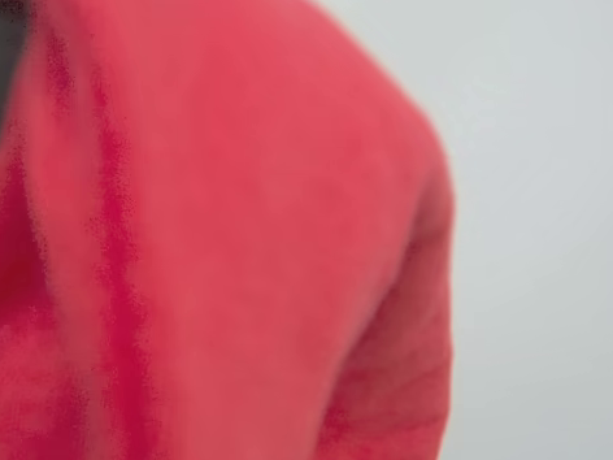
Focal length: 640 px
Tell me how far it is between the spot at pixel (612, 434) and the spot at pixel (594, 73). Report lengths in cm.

Around 30.2 centimetres, point to point.

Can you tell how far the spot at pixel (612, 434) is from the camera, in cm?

Around 59.8 centimetres.

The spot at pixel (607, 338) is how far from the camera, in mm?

Estimated at 587 millimetres.

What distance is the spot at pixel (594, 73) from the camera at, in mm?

Somewhere near 559 millimetres.

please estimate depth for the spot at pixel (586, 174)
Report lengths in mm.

Somewhere near 574 millimetres.

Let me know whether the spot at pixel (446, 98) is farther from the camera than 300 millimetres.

yes

